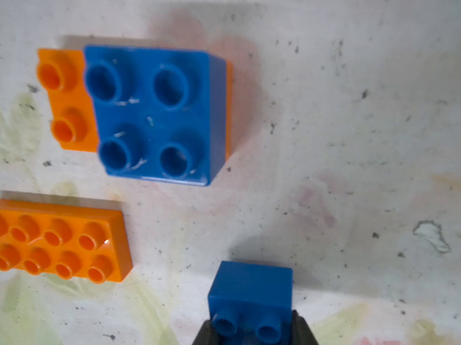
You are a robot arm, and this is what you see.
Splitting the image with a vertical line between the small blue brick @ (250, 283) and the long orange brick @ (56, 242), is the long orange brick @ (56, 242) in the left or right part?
Left
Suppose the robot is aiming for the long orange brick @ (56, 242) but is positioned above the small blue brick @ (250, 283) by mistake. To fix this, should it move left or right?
Left
